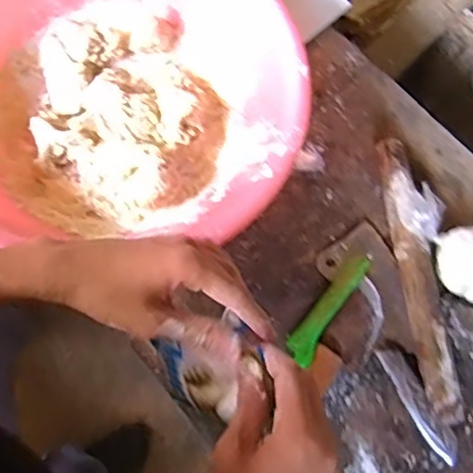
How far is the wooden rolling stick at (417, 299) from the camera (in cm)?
65.8
